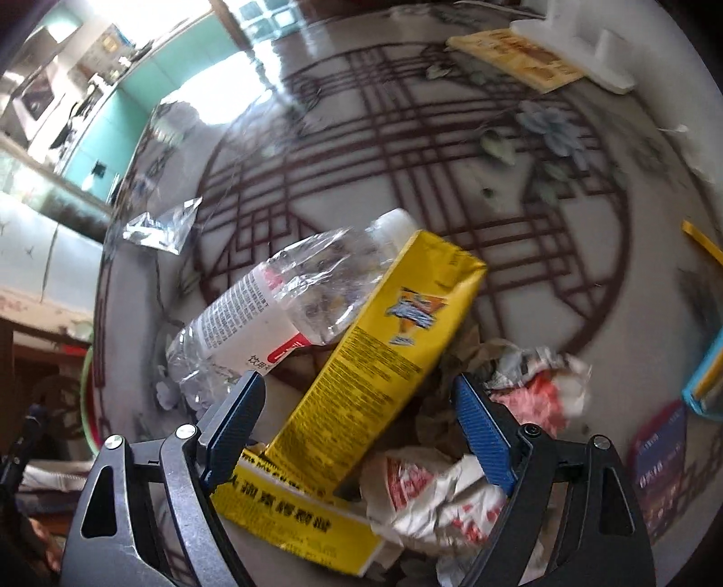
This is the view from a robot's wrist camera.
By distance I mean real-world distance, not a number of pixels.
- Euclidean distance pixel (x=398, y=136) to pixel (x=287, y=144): 0.11 m.
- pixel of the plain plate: Not found.
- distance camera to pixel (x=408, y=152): 0.20 m.
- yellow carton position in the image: (x=384, y=352)
